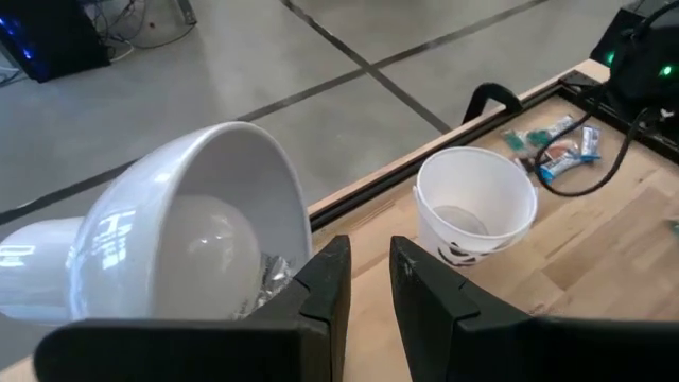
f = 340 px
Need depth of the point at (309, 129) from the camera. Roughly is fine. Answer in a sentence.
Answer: Looking through the camera, the point at (309, 129) is about 2.0 metres away.
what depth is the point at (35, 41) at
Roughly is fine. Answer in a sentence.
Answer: The point at (35, 41) has a depth from the camera of 2.2 metres.
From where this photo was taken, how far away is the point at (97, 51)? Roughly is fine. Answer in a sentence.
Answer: The photo places the point at (97, 51) at a depth of 2.4 metres.
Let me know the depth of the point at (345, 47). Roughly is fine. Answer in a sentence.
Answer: Looking through the camera, the point at (345, 47) is about 2.6 metres away.
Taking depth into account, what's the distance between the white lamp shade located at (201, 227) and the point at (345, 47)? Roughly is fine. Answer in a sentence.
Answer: The distance separating the white lamp shade located at (201, 227) and the point at (345, 47) is roughly 2.7 metres.
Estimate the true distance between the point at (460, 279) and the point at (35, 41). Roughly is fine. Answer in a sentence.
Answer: The direct distance between the point at (460, 279) and the point at (35, 41) works out to 3.0 metres.
